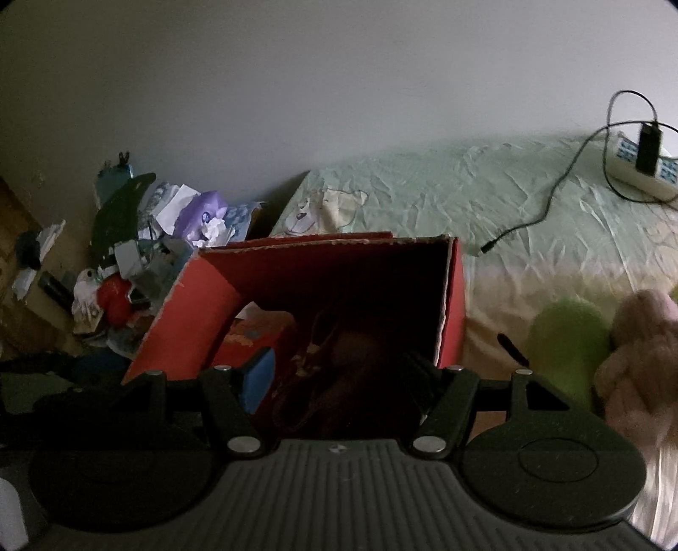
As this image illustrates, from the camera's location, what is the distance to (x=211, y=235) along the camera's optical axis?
616mm

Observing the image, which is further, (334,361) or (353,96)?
(353,96)

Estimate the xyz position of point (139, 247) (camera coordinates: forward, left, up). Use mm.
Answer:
(593, 446, 58)

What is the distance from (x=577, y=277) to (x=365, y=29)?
1.550 feet

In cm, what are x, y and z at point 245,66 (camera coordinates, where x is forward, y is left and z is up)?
(49.2, 18.3, 40.4)

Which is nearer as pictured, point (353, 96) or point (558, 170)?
point (558, 170)

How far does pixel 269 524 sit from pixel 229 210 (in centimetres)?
73.6

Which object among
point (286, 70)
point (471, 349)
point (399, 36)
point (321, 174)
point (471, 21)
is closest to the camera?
point (471, 349)

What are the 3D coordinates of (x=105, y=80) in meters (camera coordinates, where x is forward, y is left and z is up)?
(0.547, 0.640, 0.528)

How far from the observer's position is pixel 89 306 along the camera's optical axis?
0.630 meters

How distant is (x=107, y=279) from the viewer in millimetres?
635

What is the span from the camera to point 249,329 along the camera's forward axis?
353 mm

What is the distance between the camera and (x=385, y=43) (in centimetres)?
40.4

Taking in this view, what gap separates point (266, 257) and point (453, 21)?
1.467 ft

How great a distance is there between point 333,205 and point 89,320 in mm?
702

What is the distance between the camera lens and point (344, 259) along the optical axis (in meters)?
0.276

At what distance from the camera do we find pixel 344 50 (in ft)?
1.421

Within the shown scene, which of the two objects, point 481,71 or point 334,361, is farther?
point 481,71

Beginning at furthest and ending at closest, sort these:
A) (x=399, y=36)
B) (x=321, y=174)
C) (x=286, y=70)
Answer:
1. (x=321, y=174)
2. (x=286, y=70)
3. (x=399, y=36)

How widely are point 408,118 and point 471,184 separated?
17.8 cm

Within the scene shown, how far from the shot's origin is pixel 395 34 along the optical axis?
38.6 centimetres

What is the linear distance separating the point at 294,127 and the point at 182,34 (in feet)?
1.105

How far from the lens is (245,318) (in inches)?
14.57
